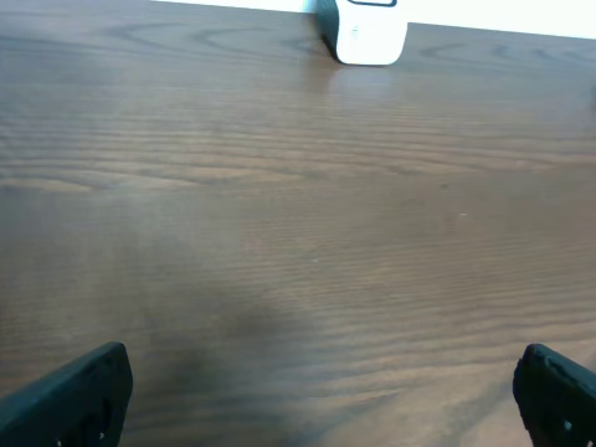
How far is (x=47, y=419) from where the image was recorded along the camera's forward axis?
0.071 meters

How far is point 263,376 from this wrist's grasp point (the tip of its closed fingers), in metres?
0.139

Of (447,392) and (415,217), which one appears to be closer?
(447,392)

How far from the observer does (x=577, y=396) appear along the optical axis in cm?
7.0

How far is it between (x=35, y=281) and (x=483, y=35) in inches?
26.96

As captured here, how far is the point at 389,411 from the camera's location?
0.220 m

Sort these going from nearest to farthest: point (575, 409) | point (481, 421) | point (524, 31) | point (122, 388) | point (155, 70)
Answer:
point (575, 409) < point (122, 388) < point (481, 421) < point (155, 70) < point (524, 31)

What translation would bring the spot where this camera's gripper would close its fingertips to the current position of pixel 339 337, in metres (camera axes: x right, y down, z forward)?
(0.021, 0.035, 0.150)

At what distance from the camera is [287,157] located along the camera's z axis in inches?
13.77

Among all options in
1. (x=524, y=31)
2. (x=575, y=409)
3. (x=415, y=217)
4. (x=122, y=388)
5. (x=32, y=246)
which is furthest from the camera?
(x=524, y=31)

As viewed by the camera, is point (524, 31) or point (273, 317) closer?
point (273, 317)

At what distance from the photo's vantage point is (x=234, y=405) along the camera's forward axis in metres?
0.211

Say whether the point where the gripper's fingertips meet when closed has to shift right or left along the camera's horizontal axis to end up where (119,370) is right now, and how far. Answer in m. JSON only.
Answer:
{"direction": "left", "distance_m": 0.045}

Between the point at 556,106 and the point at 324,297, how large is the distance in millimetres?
451

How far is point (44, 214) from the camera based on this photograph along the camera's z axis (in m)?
0.273

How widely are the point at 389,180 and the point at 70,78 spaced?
0.993 feet

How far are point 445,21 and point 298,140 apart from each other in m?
0.433

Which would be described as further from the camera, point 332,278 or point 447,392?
point 332,278

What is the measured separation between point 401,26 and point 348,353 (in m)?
0.383

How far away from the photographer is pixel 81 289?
0.241 m

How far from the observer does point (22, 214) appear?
0.270 metres

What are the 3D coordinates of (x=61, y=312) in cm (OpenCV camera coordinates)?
(-13.1, 5.0, 23.0)

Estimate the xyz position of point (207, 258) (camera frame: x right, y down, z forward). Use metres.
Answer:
(-0.059, 0.023, 0.269)

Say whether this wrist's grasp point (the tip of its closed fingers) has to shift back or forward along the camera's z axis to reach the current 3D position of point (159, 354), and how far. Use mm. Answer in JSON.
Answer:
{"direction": "forward", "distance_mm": 128}

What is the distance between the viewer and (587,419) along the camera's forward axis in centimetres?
6.7

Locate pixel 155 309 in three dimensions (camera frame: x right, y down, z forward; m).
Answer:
(-0.083, 0.050, 0.240)

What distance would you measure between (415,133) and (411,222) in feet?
0.424
